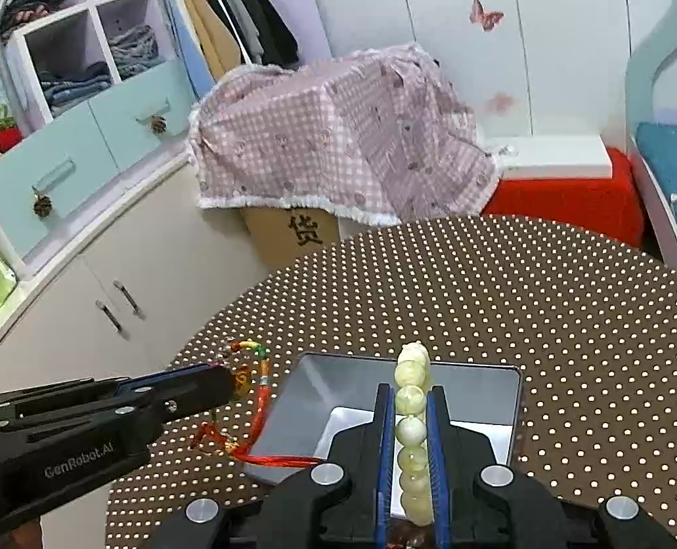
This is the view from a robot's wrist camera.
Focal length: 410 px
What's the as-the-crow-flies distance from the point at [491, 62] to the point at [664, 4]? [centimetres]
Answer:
70.9 cm
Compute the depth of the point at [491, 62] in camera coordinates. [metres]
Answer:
1.266 m
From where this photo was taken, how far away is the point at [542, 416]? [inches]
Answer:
9.2 in
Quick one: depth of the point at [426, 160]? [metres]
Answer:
1.262 m
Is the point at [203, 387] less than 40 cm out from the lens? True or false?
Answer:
True
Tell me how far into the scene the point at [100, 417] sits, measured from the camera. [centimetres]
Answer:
10.2 cm
